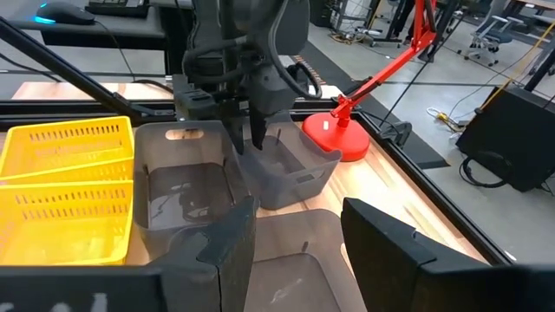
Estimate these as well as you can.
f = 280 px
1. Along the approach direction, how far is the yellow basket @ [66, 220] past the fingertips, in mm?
Around 214 mm to go.
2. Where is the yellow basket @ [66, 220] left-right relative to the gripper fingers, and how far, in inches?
Roughly 11.1 in left.
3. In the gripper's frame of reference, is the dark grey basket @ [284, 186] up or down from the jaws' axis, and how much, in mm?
Shift 126 mm down.
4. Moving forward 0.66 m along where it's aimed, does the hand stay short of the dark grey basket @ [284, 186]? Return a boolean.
False
